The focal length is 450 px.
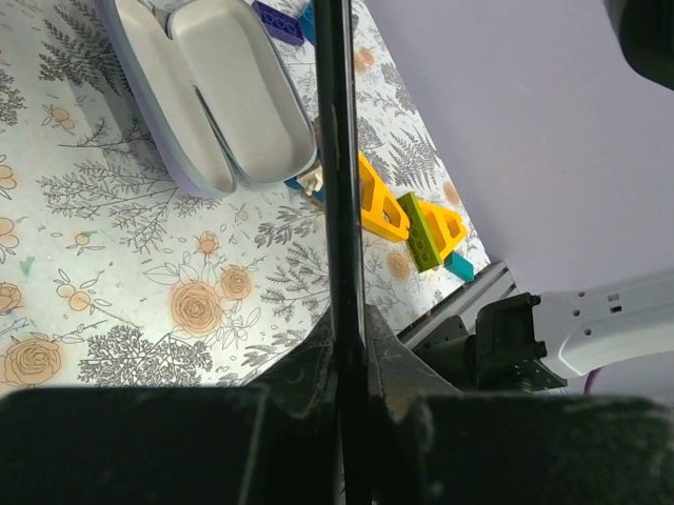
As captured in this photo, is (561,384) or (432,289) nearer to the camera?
(561,384)

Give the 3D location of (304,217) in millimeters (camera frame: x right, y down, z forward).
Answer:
(-31, -35, 452)

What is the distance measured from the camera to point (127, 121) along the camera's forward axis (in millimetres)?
358

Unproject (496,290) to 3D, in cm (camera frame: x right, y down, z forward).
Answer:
(24.3, 5.9, 67.7)

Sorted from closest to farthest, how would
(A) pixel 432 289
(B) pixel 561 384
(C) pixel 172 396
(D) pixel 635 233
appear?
(C) pixel 172 396
(B) pixel 561 384
(A) pixel 432 289
(D) pixel 635 233

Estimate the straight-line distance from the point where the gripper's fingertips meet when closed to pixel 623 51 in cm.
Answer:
13.1

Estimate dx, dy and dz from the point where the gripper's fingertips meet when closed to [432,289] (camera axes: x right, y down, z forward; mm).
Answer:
(114, 26, 412)

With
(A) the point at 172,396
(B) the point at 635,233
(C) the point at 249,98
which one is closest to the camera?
(A) the point at 172,396

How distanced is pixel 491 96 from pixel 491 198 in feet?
0.507

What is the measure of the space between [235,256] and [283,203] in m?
0.085

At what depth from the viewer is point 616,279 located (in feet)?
2.077

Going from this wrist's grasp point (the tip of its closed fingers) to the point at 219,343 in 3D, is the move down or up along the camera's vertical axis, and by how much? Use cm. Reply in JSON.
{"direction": "down", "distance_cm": 4.8}

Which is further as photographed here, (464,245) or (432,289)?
(464,245)

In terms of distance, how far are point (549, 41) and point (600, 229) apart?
272mm

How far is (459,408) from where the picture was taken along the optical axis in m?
0.033

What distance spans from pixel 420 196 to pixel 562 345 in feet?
1.038

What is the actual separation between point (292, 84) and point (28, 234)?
0.246 meters

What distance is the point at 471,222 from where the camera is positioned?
70.3cm

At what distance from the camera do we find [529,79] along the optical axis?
63.0 centimetres

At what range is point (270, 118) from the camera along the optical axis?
429mm

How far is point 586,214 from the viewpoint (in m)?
0.635

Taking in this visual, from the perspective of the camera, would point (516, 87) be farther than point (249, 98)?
Yes

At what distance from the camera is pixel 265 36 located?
0.424 metres

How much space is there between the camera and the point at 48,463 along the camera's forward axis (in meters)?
0.032

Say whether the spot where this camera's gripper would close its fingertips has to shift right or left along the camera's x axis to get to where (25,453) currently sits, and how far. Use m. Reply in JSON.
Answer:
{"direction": "left", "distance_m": 0.027}

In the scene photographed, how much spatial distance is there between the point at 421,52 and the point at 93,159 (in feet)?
1.810

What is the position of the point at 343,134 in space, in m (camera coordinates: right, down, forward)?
(0.001, -0.022, 0.084)
